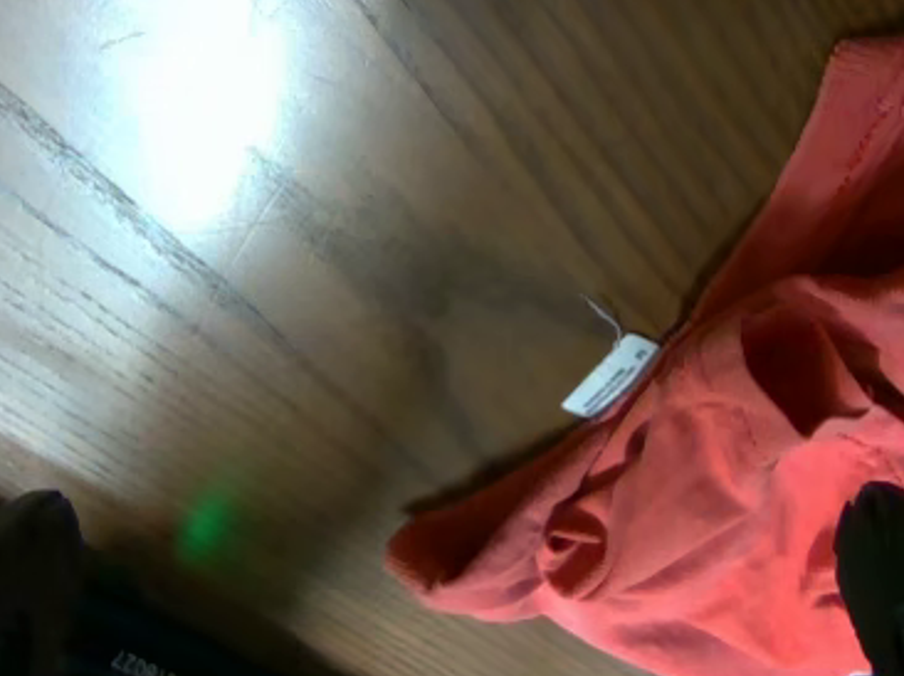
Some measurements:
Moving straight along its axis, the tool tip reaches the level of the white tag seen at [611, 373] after 10.7 cm.
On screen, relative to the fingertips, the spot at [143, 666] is lower.
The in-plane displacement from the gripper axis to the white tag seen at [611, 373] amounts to 4.1 cm to the right and 5.3 cm down.
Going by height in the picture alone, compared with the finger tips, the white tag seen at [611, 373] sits higher.
